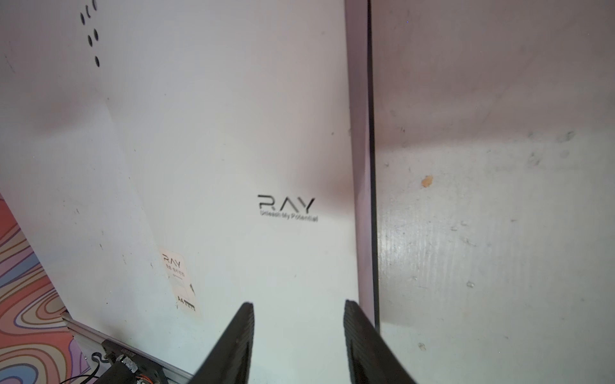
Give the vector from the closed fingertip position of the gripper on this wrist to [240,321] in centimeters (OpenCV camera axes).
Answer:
(-2.0, -0.5, -1.4)

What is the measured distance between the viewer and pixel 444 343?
17.4cm

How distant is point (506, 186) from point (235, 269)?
8.41 inches

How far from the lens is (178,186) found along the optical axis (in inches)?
8.16

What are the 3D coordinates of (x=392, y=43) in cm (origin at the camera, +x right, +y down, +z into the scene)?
(5.4, -7.9, 12.4)

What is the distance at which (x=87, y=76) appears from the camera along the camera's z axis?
225 millimetres

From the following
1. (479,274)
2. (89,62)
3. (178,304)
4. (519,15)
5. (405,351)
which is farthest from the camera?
(178,304)

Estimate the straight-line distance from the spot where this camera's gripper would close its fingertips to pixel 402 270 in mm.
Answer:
110

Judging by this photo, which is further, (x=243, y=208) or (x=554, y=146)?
(x=243, y=208)

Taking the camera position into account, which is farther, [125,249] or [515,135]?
[125,249]

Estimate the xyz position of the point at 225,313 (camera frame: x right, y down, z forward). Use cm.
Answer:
(-8.6, 13.9, 25.8)

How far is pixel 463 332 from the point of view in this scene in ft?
0.539

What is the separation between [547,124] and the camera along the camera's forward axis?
11.1 cm

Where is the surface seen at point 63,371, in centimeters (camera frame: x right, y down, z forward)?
(-64.1, 46.7, 58.9)

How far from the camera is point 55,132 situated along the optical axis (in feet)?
0.959

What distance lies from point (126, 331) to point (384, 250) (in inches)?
21.41

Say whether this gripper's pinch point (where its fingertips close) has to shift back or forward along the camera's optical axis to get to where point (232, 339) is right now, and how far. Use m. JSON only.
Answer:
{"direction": "back", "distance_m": 0.023}

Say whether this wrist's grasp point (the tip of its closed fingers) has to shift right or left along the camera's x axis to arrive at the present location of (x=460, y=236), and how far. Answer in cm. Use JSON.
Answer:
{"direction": "right", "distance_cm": 10.9}

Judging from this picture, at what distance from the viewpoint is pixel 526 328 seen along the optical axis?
0.146 meters

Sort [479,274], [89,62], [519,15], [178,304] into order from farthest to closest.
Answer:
[178,304] → [89,62] → [479,274] → [519,15]

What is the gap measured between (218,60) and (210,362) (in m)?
0.150

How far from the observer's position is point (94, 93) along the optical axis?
22.9cm

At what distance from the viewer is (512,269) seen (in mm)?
138

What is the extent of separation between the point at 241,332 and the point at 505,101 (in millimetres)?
163

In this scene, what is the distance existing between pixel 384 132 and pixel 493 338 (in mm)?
162

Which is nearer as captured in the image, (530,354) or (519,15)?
(519,15)

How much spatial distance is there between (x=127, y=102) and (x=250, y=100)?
14.9cm
